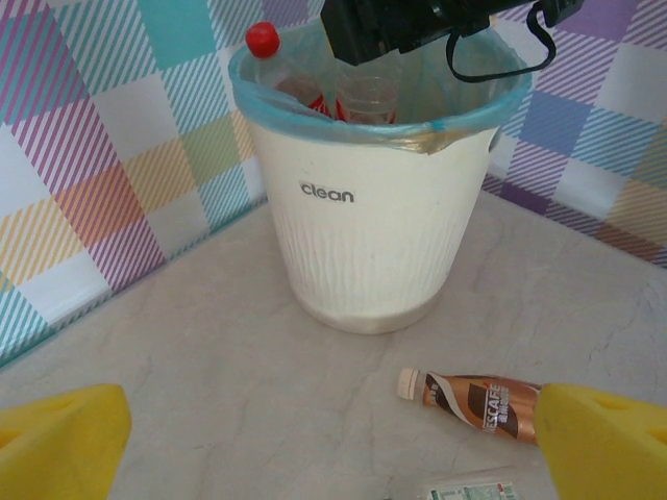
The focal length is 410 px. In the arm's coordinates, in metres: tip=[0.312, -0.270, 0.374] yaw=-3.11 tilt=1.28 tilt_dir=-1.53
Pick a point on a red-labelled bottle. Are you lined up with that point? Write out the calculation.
Red-labelled bottle: pixel (278, 73)
Where the gripper would land, going straight down: below the picture
Offset right in the picture ≈ -0.050 m
Offset up in the picture ≈ 0.372 m
Picture right, in the arm's axes = (cos(yaw), sin(yaw)) = (cos(-3.11), sin(-3.11)) = (-1.000, -0.032)
Picture up, in the arm's axes = (-sin(yaw), cos(yaw)) = (0.032, -1.000)
Move = offset right × picture right + offset up × picture up = -0.050 × (-1.000, -0.032) + 0.372 × (0.032, -1.000) = (0.062, -0.370) m
New position = tip + move = (0.312, -0.270) + (0.062, -0.370) = (0.374, -0.640) m
Length of the move = √(0.062² + (-0.370)²) = 0.375 m
Lined up (within 0.02 m)? 0.375 ≥ 0.02, so no
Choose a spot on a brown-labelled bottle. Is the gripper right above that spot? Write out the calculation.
Brown-labelled bottle: pixel (496, 405)
Where the gripper would land, going straight down: below the picture
Offset right in the picture ≈ 0.155 m
Offset up in the picture ≈ 0.145 m
Picture right, in the arm's axes = (cos(yaw), sin(yaw)) = (cos(-3.11), sin(-3.11)) = (-1.000, -0.032)
Picture up, in the arm's axes = (-sin(yaw), cos(yaw)) = (0.032, -1.000)
Move = offset right × picture right + offset up × picture up = 0.155 × (-1.000, -0.032) + 0.145 × (0.032, -1.000) = (-0.150, -0.150) m
New position = tip + move = (0.312, -0.270) + (-0.150, -0.150) = (0.162, -0.420) m
Length of the move = √((-0.150)² + (-0.150)²) = 0.212 m
Lined up (within 0.02 m)? 0.212 ≥ 0.02, so no
